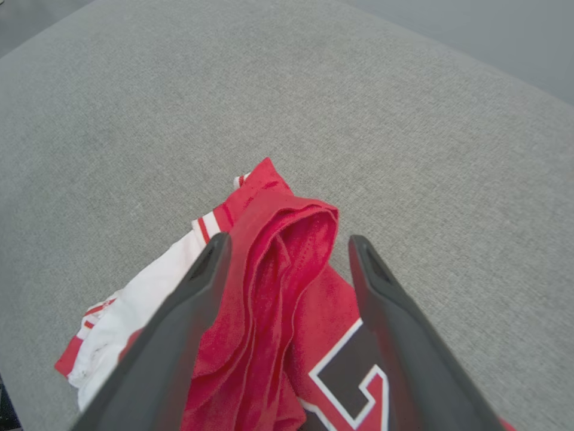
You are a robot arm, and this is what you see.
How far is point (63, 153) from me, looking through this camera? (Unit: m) Close to 0.274 m.
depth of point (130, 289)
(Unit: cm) Around 17.4 cm.
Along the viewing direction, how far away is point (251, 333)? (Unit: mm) 121 mm or so.
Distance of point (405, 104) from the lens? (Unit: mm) Roughly 251 mm.
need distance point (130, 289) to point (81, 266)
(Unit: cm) Estimated: 8.2 cm.
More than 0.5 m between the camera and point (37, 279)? No.
